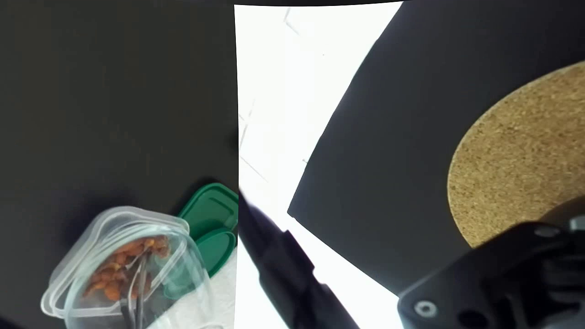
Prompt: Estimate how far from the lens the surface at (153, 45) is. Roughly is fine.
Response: 21 cm

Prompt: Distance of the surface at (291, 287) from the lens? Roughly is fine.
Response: 12 cm

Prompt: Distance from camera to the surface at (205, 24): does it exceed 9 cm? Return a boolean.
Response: true

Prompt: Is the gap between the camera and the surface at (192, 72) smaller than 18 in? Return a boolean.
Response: true

